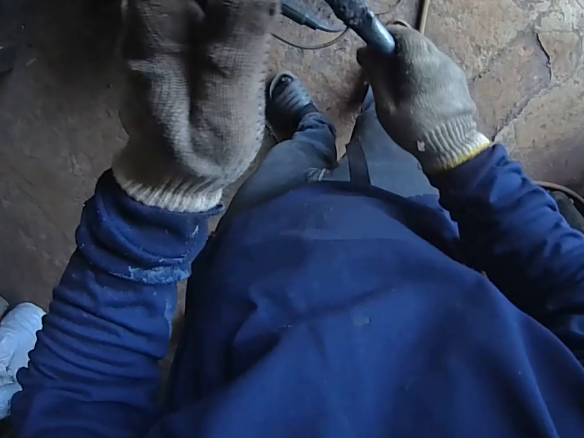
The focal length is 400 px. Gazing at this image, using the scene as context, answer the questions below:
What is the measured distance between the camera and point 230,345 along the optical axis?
0.256 m

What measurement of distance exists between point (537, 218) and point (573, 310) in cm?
9.3

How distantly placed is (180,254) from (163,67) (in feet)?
0.368

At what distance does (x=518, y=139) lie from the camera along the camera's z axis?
1141 mm

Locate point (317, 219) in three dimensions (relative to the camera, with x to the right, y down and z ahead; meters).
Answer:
(0.020, 0.000, 0.322)

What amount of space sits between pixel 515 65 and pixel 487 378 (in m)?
1.172

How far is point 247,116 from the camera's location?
0.534 feet

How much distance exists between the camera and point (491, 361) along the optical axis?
193 millimetres

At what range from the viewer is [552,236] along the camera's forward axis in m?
0.297

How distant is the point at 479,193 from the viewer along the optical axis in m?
0.320

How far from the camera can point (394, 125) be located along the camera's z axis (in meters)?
0.336

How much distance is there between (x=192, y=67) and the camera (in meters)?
0.149

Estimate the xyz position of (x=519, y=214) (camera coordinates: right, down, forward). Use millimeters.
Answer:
(199, 0, 314)

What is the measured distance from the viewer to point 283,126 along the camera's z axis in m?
1.143

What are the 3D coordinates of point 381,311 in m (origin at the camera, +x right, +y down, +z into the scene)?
(0.055, 0.058, 0.242)
